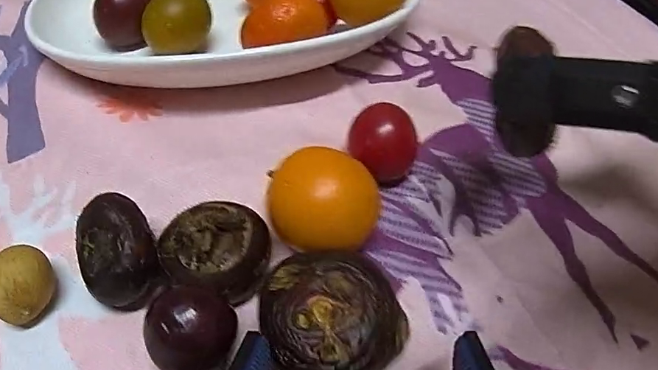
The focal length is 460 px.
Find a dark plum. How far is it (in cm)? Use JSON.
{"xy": [191, 326], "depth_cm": 11.5}
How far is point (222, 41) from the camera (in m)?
0.230
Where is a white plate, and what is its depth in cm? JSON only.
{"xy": [61, 30], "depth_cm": 21.3}
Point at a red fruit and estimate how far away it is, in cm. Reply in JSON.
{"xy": [385, 140], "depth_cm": 17.1}
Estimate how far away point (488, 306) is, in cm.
15.8
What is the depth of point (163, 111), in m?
0.193
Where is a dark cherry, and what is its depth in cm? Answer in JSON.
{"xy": [118, 7], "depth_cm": 19.6}
